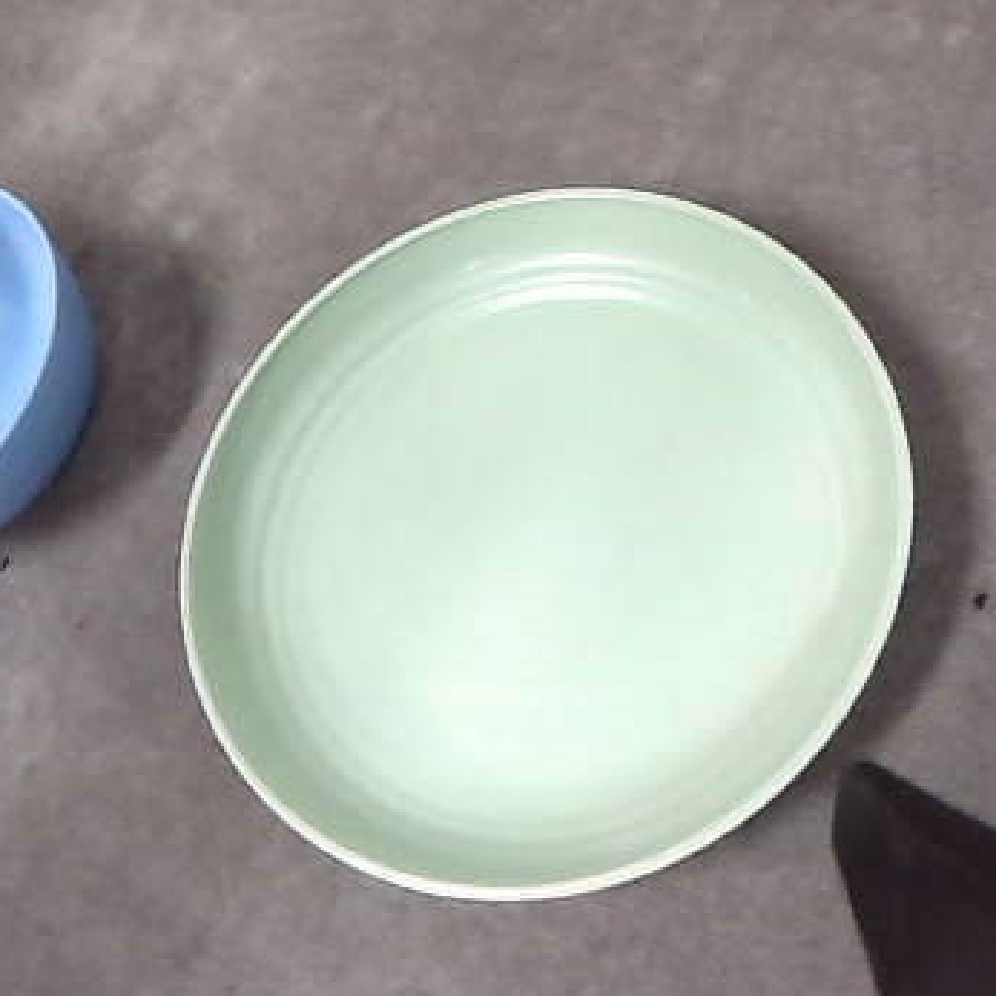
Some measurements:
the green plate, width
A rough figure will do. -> 0.20 m
